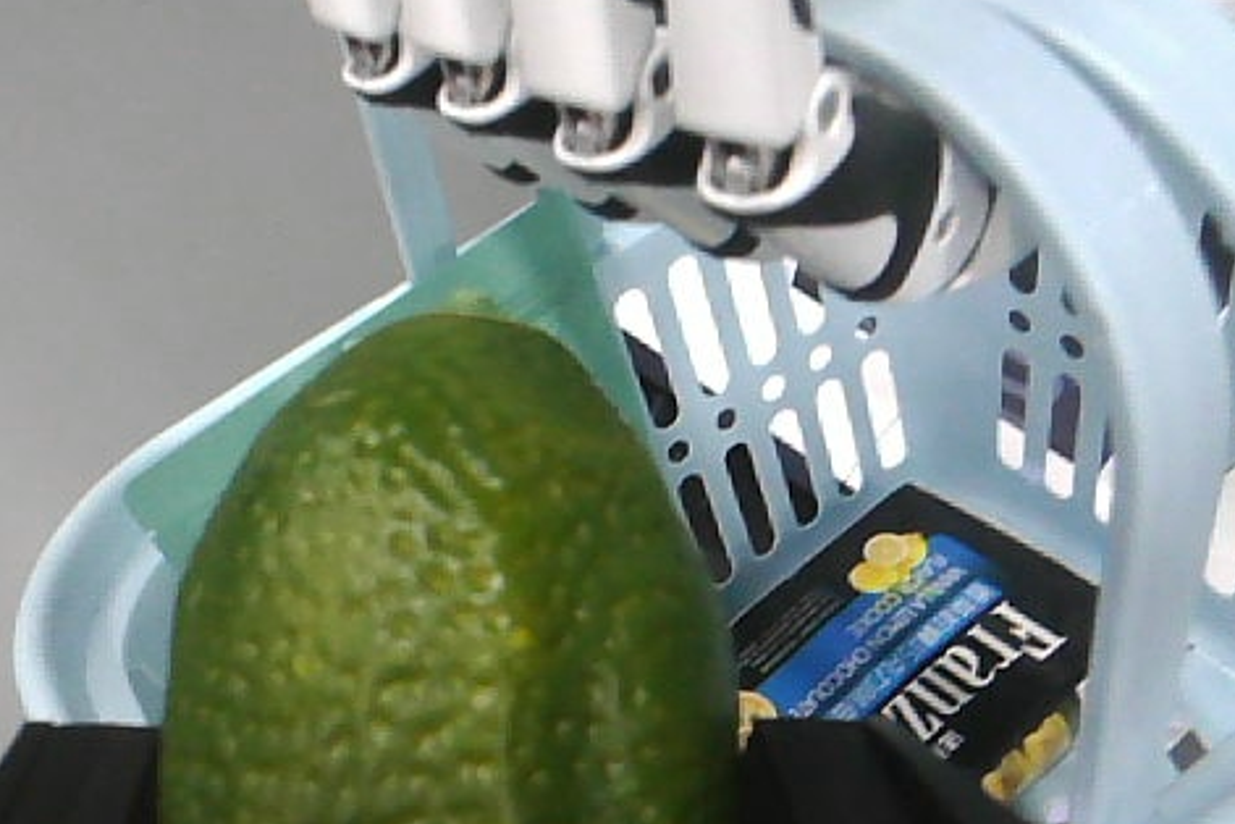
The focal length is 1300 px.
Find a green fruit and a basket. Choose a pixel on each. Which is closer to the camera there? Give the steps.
Green fruit: pixel (447, 775), depth ~ 10.2 cm
Basket: pixel (1128, 408), depth ~ 16.5 cm
Depths: 10.2 < 16.5
Closer to the camera: green fruit
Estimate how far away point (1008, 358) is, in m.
0.426
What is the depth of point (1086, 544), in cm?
42.3
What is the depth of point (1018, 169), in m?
0.150
